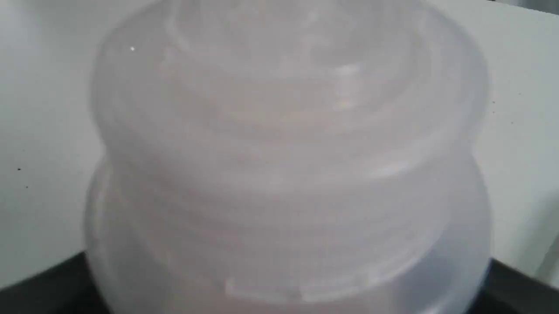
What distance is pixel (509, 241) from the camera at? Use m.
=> 0.212 meters
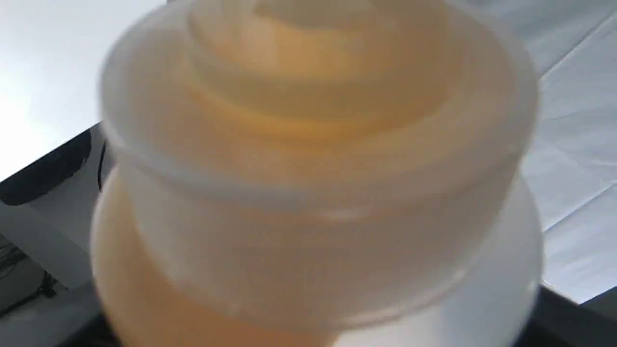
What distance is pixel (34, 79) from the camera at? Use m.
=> 0.350 meters
